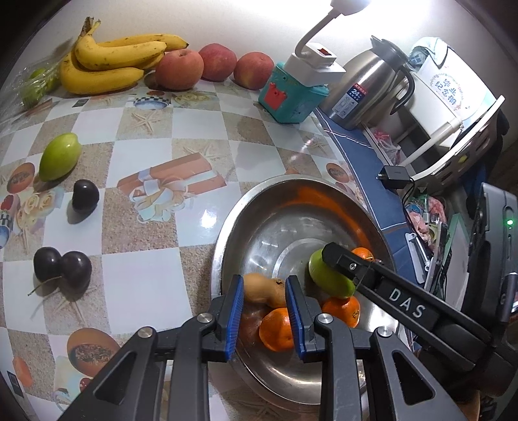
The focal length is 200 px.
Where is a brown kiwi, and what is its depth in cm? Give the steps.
Pixel: (262, 291)
Edges: (261, 303), (267, 277)
Span in pixels = √((267 − 261)² + (303 − 277)²) = 27 px
Actual span ≈ 2.1 cm
Distance = focal length × actual span / span in pixels = 200 × 2.1 / 27 = 15.6 cm
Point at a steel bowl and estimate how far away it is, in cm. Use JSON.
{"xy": [259, 207], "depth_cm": 17.4}
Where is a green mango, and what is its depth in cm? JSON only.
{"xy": [327, 278], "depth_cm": 16.1}
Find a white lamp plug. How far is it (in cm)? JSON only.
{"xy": [312, 67], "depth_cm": 18.7}
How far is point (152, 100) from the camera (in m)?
0.194
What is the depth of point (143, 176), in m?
0.157
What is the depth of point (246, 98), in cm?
28.5
